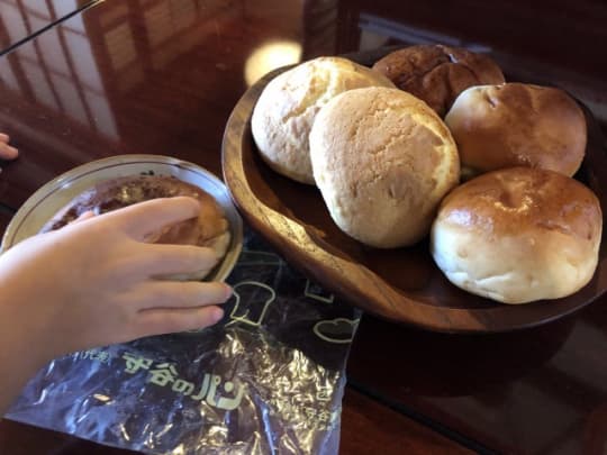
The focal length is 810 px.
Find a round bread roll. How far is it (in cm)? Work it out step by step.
Location: (146, 191)
Endpoints: (74, 198), (227, 229)
Apparent size = √((227 - 74)² + (229 - 198)²) = 156 px
Physical size ≈ 9.0 cm
Depth = focal length · physical size / apparent size = 810 · 9.0 / 156 = 46.7 cm
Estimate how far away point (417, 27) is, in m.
0.693
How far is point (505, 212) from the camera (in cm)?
41.1
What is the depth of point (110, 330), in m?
0.412
